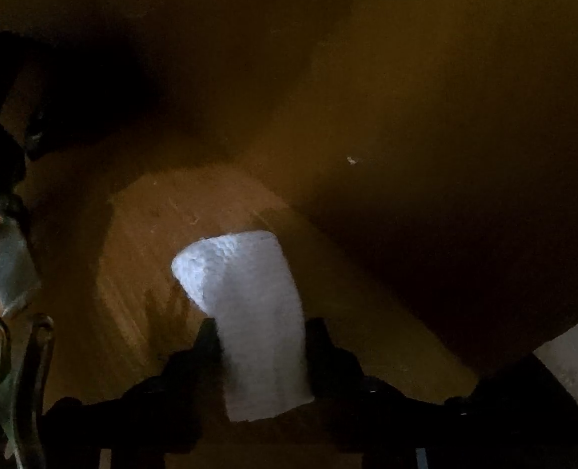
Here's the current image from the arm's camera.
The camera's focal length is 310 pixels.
> Compare pixel x=92, y=396 with pixel x=25, y=277: which one is closer to the camera?
pixel x=92, y=396
> How far from pixel x=87, y=302 is pixel x=50, y=393? (Unit: cm)
7.2
> Estimate how far from the lens pixel x=50, y=393 is. (Unit: cm)
13.6
> Determine the distance from pixel x=92, y=396 to pixel x=25, y=277. (Unit: cm)
11.5
> Is pixel x=87, y=302 less than 14 centimetres out from the lens? Yes or no?
no
